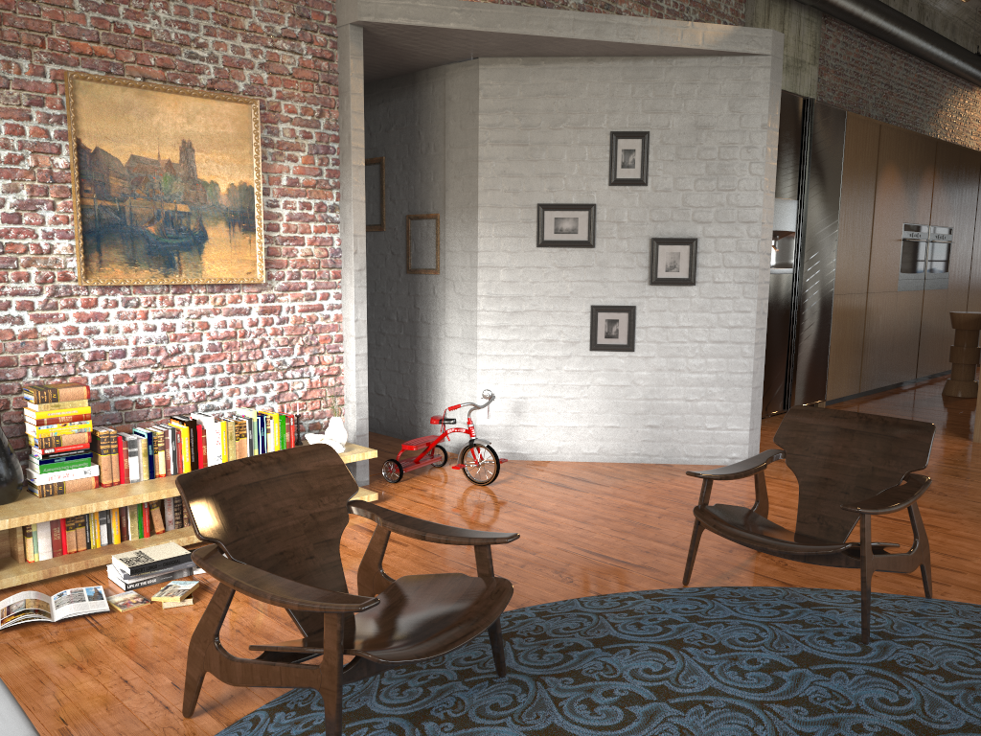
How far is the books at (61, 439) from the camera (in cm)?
424.3
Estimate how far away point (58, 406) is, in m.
4.204
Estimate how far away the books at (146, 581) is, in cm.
408.8
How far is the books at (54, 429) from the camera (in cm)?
423.5
